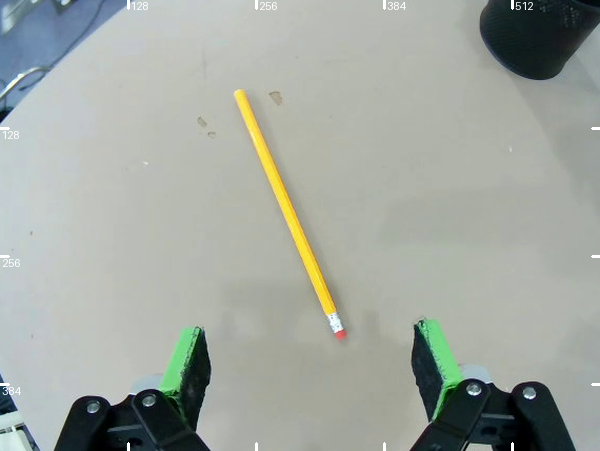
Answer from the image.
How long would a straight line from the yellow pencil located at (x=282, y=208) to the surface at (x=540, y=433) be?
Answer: Around 7.8 inches.
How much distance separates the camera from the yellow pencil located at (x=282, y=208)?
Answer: Around 9.7 inches.
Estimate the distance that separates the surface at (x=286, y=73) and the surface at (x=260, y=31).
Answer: Around 1.8 inches.
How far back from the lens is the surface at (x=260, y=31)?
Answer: Around 10.6 inches.
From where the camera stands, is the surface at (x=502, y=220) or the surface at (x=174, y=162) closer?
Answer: The surface at (x=502, y=220).
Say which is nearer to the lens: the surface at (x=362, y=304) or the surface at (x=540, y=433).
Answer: The surface at (x=540, y=433).
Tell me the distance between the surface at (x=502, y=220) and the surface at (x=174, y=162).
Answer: Around 9.2 inches.
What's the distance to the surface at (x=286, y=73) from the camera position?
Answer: Around 10.3 inches.
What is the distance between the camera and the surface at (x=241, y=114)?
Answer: Around 10.2 inches.
